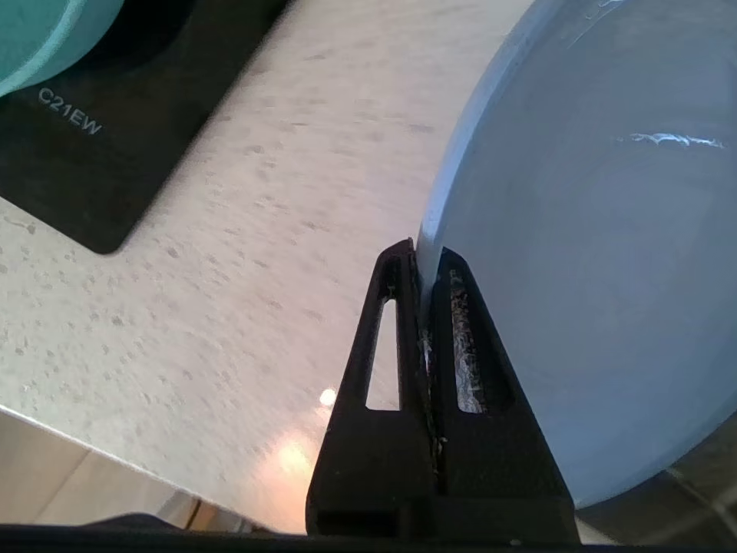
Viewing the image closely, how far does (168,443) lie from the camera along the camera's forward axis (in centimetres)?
26.0

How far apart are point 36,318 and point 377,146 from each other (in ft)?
0.559

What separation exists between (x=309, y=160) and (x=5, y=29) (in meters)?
0.112

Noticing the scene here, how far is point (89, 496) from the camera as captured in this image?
138.0 centimetres

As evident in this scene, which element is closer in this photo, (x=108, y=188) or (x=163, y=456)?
(x=108, y=188)

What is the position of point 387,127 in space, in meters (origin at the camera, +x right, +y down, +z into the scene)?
(0.008, -0.062, 0.210)

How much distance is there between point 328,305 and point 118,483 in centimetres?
142.9

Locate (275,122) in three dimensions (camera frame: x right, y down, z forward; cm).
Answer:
(-3.8, -6.2, 20.2)

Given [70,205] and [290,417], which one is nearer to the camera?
[70,205]

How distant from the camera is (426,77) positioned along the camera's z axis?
0.204m

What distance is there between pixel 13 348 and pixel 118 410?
0.055 meters

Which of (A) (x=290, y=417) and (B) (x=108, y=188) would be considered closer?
(B) (x=108, y=188)

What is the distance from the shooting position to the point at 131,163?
196 millimetres

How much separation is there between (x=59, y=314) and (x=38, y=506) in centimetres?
157.3

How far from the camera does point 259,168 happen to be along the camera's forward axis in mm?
209

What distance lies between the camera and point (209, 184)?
20.8cm

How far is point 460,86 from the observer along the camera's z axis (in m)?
0.207

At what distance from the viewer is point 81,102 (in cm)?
18.5

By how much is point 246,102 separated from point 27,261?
0.383 ft

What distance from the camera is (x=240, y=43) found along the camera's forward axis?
187 mm

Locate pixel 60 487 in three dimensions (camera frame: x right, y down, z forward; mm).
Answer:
(-859, 587, 1367)
